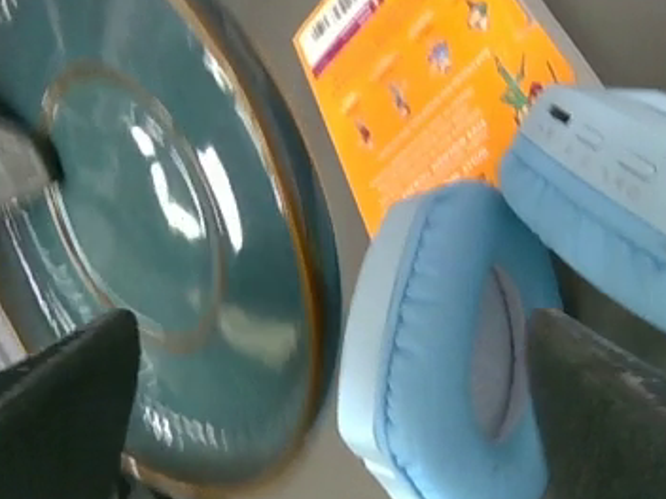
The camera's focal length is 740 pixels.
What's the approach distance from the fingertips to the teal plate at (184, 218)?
1.1 in.

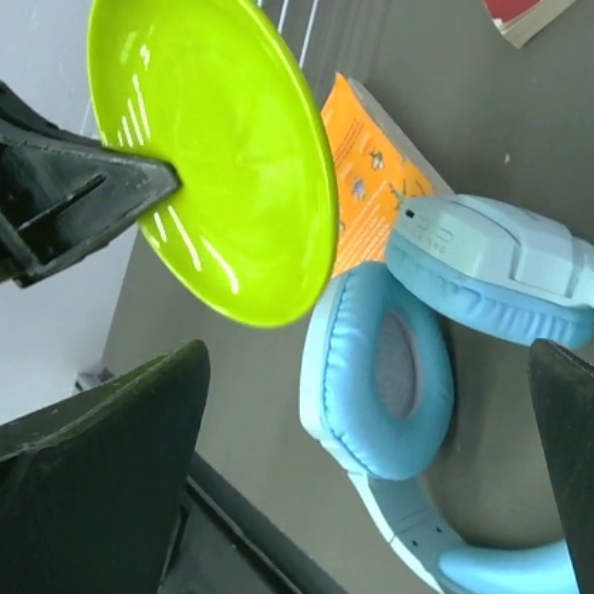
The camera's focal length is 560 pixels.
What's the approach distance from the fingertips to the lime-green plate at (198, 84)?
5.2 in.

